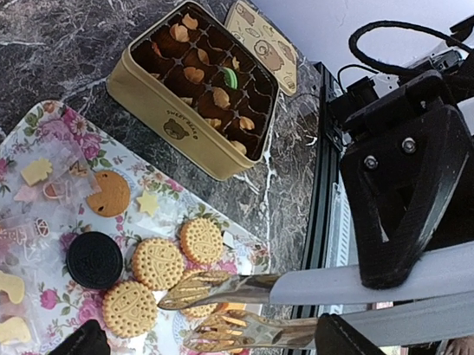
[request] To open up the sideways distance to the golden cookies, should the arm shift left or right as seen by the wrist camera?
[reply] right
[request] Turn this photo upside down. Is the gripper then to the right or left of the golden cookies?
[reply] left
